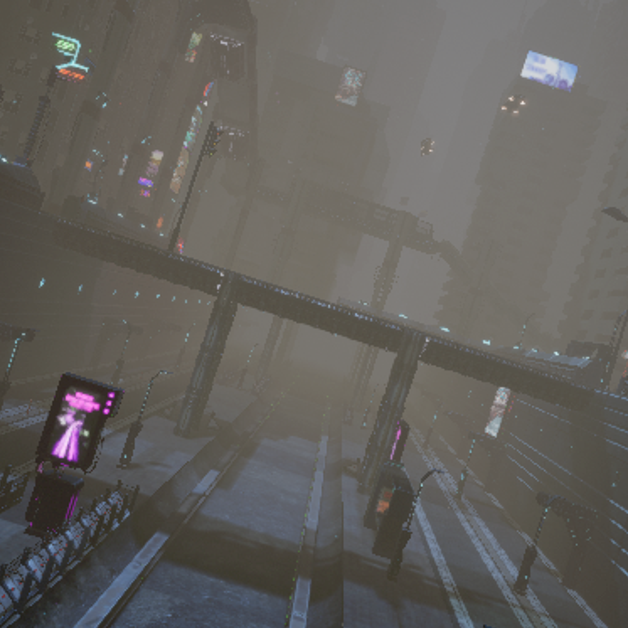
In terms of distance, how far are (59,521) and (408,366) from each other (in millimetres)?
25617

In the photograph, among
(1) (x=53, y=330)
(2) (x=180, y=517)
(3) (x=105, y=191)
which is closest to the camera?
(2) (x=180, y=517)

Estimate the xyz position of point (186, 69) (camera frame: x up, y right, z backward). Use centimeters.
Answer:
(3528, -1826, -7919)

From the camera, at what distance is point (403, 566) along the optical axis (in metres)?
27.7

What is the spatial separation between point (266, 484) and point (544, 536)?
20052 mm

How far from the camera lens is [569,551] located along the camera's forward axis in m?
33.6

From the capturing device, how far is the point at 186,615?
20542mm

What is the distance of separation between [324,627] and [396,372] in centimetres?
1872

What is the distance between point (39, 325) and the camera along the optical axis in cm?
4118

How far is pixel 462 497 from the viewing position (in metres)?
45.0

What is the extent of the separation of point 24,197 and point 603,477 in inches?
1594

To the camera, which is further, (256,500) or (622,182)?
(622,182)

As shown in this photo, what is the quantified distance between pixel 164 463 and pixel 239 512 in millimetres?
5330

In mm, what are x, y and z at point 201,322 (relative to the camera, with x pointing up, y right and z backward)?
(-1315, -16436, -81032)

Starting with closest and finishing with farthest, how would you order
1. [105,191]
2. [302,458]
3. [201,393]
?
[201,393]
[302,458]
[105,191]

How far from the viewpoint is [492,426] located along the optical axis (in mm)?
53861

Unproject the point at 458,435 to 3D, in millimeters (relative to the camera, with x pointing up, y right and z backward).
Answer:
(-15305, 18376, -66772)

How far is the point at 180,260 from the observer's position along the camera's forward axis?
1496 inches

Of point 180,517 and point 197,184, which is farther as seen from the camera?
point 197,184

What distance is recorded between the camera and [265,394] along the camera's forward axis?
220ft

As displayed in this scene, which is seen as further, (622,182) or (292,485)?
(622,182)

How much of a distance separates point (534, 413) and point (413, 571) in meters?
23.0

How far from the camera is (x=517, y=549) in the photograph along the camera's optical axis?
35.8 meters
